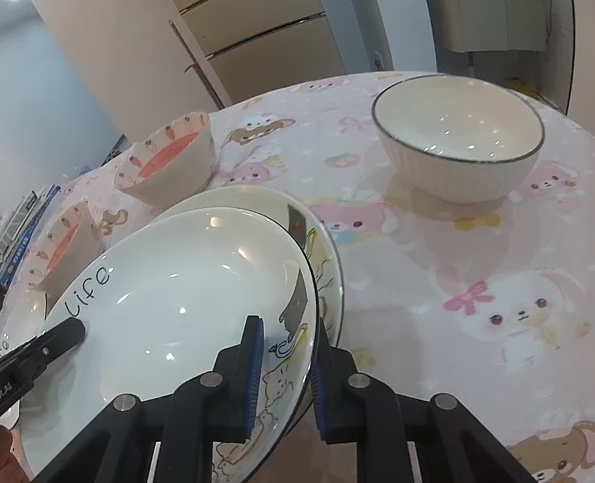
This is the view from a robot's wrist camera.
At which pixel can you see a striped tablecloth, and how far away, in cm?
not in view
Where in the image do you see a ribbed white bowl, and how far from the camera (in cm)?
(459,141), 19cm
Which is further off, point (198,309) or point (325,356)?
point (198,309)
